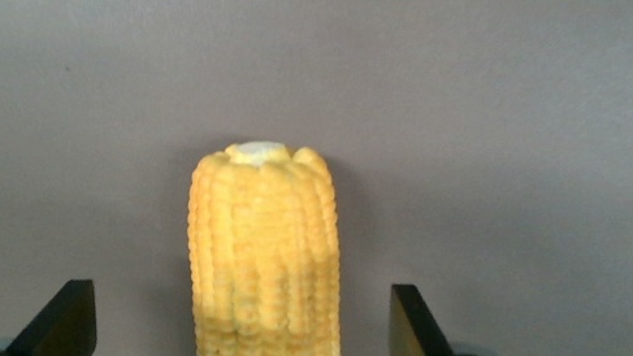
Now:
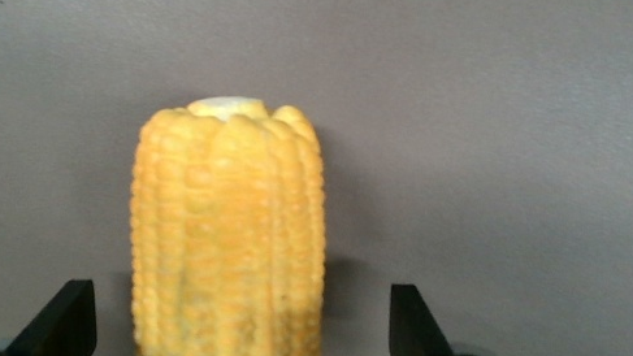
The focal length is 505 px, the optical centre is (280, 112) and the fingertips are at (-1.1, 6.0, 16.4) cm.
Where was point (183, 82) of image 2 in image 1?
[220, 126]
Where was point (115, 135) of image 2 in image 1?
[168, 171]
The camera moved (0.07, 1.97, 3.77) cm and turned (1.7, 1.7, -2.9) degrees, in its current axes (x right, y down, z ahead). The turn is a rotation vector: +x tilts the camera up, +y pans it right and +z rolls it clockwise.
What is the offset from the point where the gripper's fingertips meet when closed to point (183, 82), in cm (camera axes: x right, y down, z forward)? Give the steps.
In image 1: (220, 126)
Lens distortion: small
Without the rotation = (220, 126) rotated by (-1.7, -1.7, 2.9) degrees = (204, 138)
Disparity in y = 138 - 82 = 56 px
Pixels from centre = 138 - 112 = 26 px
Depth = (focal length * move down - pixels from centre * move ahead) / disparity = (505 * 1.97 - 26 * 3.77) / 56 = (994.85 - 98.02) / 56 = 896.83 / 56 = 16.0 cm
Right of the camera = (x - centre x) * depth / focal length = (183 - 280) * 16.0 / 505 = -3.1 cm
Down from the camera = (y - centre y) * depth / focal length = (82 - 112) * 16.0 / 505 = -1.0 cm
From the fingertips = (right, down, depth) - fingertips = (-3.1, -1.0, 16.0) - (-1.1, 6.0, 16.4) = (-2.0, -7.0, -0.4) cm
Is that point where the fingertips would close? no
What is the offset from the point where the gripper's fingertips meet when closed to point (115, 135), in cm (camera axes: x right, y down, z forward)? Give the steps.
In image 1: (168, 171)
Lens distortion: small
Without the rotation = (168, 171) rotated by (-1.7, -1.7, 2.9) degrees = (148, 181)
Disparity in y = 181 - 135 = 46 px
Pixels from centre = 181 - 112 = 69 px
Depth = (focal length * move down - pixels from centre * move ahead) / disparity = (505 * 1.97 - 69 * 3.77) / 46 = (994.85 - 260.13) / 46 = 734.72 / 46 = 16.0 cm
Right of the camera = (x - centre x) * depth / focal length = (115 - 280) * 16.0 / 505 = -5.2 cm
Down from the camera = (y - centre y) * depth / focal length = (135 - 112) * 16.0 / 505 = 0.7 cm
From the fingertips = (right, down, depth) - fingertips = (-5.2, 0.7, 16.0) - (-1.1, 6.0, 16.4) = (-4.1, -5.3, -0.4) cm
Is that point where the fingertips would close? no
